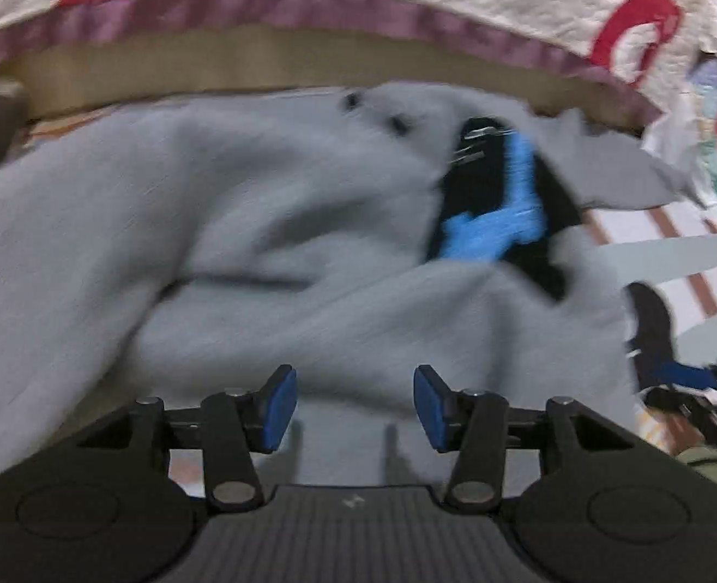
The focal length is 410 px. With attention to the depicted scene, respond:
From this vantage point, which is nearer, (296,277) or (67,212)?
(67,212)

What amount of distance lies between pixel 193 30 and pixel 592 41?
1.721 ft

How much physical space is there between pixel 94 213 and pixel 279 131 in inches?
4.73

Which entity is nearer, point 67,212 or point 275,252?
point 67,212

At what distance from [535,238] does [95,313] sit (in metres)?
0.276

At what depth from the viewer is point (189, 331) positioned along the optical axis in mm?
196

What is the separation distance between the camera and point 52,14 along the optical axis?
225 mm

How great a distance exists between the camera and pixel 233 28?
336mm

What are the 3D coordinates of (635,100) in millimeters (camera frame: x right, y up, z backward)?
(504, 345, -554)

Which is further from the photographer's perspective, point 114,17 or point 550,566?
point 114,17

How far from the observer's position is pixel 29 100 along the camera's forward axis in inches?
11.47

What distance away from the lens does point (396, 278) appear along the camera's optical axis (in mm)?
223

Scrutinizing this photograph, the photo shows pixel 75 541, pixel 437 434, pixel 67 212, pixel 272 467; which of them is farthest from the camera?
pixel 272 467

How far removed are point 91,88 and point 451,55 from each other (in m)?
0.420

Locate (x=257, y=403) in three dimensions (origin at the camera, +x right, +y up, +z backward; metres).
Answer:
(-0.027, -0.030, -0.104)

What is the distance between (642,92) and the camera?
53.6 cm

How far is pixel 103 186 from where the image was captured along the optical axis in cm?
17.0

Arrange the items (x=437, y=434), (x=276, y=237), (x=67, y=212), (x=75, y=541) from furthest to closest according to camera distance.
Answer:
(x=276, y=237)
(x=67, y=212)
(x=437, y=434)
(x=75, y=541)

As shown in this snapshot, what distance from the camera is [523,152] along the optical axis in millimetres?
293

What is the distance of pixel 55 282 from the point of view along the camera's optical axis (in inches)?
5.97

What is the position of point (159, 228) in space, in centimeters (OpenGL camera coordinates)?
(-10.5, 3.3, -19.7)

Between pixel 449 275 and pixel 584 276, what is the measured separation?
106 mm

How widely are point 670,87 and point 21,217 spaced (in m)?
0.871
